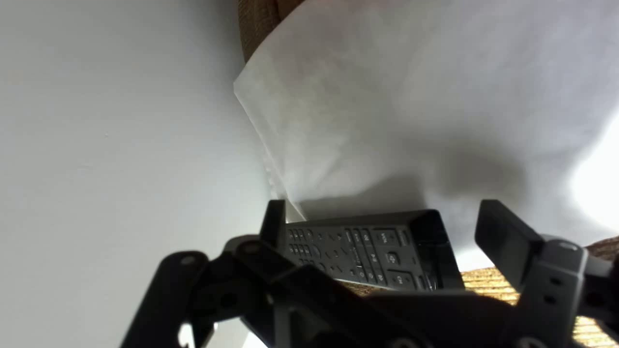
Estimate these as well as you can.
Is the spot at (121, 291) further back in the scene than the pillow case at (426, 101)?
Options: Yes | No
Yes

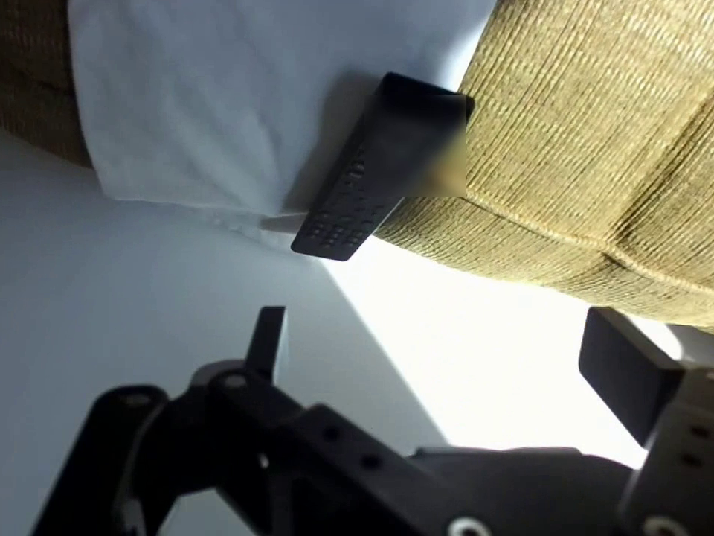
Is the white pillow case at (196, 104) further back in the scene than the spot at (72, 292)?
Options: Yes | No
No

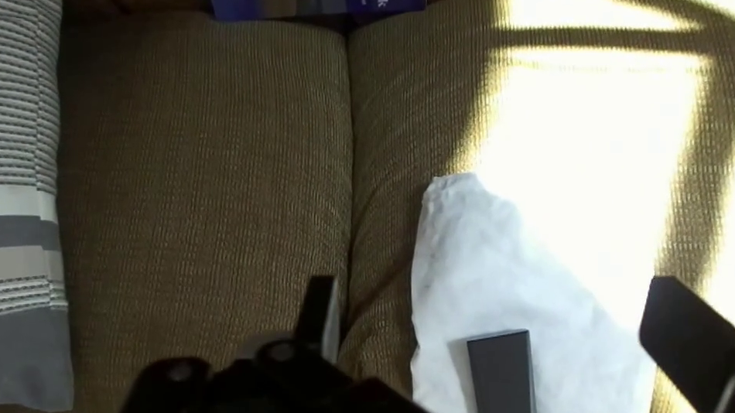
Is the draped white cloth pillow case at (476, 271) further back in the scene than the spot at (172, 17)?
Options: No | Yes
No

